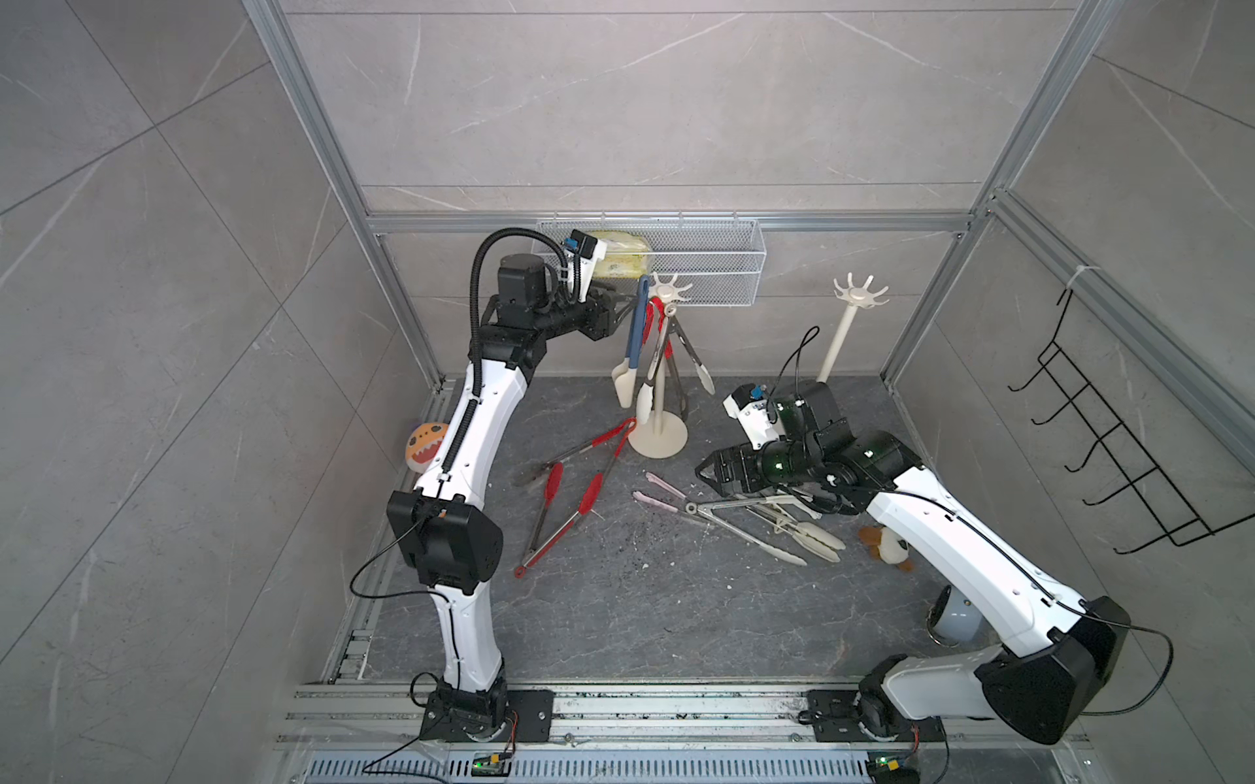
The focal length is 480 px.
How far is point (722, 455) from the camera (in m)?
0.648
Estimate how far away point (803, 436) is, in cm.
57.8
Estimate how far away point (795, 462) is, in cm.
60.3
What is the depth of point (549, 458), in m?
1.068
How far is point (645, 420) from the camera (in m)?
0.902
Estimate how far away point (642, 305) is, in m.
0.796
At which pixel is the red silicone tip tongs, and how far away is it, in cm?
(591, 494), 94.7 cm
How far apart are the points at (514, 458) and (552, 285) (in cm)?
52.7
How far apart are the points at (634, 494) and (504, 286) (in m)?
0.535
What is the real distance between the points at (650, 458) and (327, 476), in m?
0.620
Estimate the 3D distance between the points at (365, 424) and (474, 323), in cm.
54.4
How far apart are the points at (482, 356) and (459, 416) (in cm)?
8.4
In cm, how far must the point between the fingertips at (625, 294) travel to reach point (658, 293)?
5.8
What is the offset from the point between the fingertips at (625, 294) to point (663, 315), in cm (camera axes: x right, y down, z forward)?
6.2, 3.2, 0.8
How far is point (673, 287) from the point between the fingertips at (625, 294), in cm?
9.0
